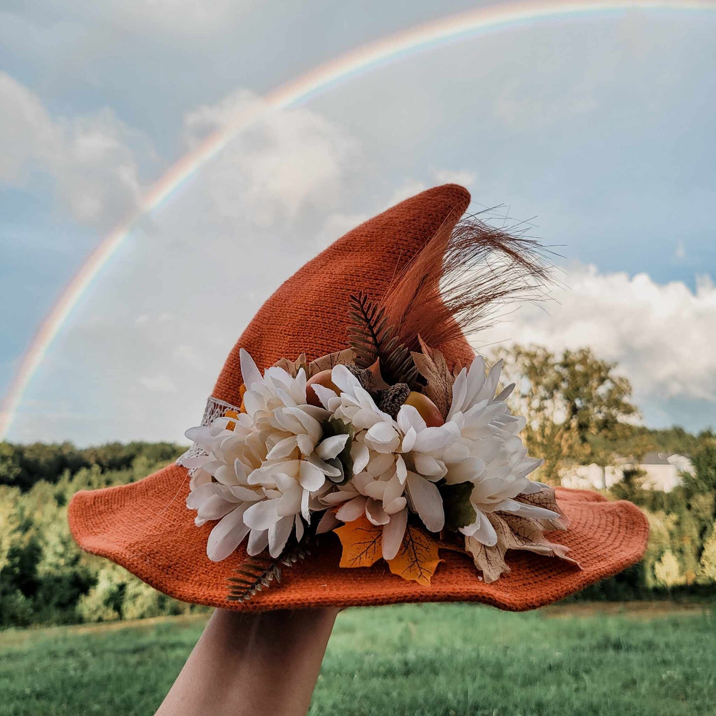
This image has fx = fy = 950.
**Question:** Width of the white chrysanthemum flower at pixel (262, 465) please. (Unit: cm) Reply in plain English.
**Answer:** That'd be about 12.8 centimetres.

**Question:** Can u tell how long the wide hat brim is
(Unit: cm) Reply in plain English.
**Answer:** About 37.8 centimetres.

